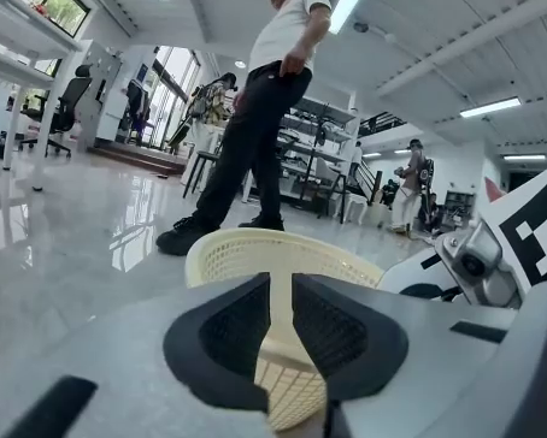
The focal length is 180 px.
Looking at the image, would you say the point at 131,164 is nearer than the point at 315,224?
No

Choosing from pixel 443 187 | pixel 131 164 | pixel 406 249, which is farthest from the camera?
pixel 443 187

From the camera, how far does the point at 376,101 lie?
10.322ft

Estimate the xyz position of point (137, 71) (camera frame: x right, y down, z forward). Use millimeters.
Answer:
(-3512, -3488, 3015)

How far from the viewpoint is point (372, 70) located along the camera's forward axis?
243.2cm

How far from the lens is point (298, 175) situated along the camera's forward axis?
2.95m

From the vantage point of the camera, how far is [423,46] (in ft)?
4.61

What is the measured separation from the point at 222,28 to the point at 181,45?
104.3 cm

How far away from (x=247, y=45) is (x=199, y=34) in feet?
3.23

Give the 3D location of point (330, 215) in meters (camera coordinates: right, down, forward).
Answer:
(0.890, -0.032, 2.772)

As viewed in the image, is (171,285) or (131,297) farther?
(171,285)

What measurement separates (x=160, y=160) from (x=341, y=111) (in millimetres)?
3269

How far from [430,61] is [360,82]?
1.62 m

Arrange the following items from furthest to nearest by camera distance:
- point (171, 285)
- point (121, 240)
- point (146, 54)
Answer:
point (146, 54)
point (121, 240)
point (171, 285)

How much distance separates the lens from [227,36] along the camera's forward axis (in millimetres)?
2392

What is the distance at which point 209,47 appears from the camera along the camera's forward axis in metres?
2.57

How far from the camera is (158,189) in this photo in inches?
60.53

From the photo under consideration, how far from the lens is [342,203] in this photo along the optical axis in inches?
89.14

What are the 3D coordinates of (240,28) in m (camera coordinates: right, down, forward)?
(-0.653, -3.328, 2.123)

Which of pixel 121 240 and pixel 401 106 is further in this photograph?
pixel 401 106

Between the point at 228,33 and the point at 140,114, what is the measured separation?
2.83 meters

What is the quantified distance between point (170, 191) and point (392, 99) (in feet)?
15.34

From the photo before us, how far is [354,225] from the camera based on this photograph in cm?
243.5
